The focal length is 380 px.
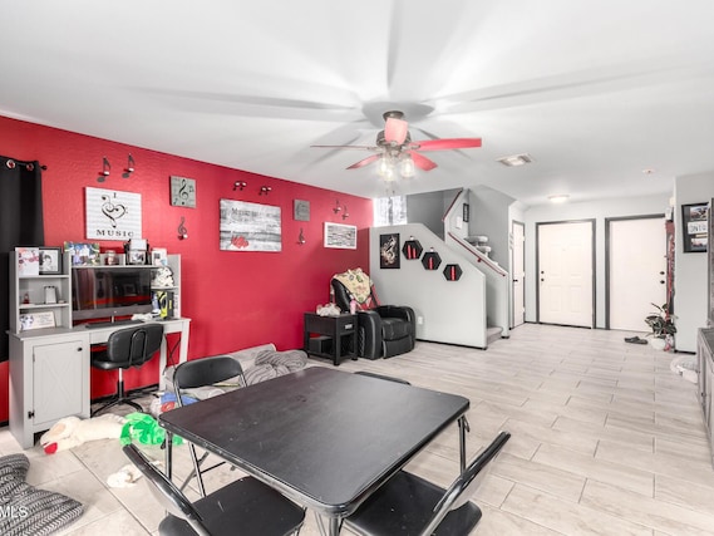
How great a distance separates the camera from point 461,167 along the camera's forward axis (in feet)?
15.4

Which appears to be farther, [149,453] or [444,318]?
[444,318]

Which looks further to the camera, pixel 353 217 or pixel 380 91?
pixel 353 217

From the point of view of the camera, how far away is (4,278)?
2912mm

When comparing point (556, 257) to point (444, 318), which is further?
point (556, 257)

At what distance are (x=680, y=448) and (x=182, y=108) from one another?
4.36 metres

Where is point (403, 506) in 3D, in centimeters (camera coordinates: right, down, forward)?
(18, 92, 148)

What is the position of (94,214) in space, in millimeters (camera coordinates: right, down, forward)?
(-2411, -496, 3403)

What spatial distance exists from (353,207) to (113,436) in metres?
4.69

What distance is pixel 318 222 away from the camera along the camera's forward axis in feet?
19.0

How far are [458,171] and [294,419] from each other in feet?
13.4

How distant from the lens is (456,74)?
2.39 meters

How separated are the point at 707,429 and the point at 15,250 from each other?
540 cm

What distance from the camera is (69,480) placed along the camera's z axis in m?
2.25

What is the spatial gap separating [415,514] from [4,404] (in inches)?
135

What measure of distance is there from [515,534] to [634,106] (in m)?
3.01

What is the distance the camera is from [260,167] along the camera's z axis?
457 cm

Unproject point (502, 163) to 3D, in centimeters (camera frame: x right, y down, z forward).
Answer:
(169, -122, 455)

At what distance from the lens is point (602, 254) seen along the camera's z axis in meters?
7.30

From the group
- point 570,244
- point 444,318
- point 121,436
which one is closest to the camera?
point 121,436

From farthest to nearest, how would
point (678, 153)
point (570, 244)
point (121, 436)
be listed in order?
1. point (570, 244)
2. point (678, 153)
3. point (121, 436)

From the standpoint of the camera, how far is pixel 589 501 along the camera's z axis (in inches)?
85.3

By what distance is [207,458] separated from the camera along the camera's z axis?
2.54 m
